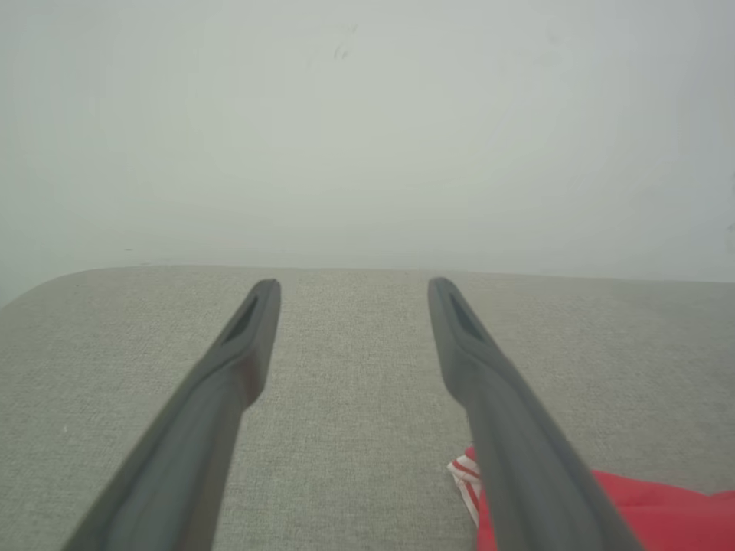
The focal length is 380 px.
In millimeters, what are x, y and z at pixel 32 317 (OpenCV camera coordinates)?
(-351, 45, 382)

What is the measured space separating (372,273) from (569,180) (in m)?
0.397

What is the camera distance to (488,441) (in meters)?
0.067

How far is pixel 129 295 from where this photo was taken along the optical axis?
16.51 inches

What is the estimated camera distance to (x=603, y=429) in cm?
27.1

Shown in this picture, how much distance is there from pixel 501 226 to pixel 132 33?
0.646 m

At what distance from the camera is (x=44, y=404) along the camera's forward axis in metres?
0.278

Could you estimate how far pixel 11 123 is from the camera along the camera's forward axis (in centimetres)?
56.4

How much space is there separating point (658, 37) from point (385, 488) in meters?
0.701

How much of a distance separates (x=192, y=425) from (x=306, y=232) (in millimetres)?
610

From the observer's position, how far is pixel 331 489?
0.758 ft

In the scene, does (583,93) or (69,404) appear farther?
(583,93)

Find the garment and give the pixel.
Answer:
(707, 517)

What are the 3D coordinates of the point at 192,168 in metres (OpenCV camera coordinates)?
(-0.286, -0.175, 0.604)

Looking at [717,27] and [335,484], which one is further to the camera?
[717,27]

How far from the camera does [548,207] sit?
64.6 cm

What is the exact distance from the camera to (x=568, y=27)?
51.4 centimetres

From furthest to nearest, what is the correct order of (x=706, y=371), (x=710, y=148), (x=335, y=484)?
(x=710, y=148)
(x=706, y=371)
(x=335, y=484)
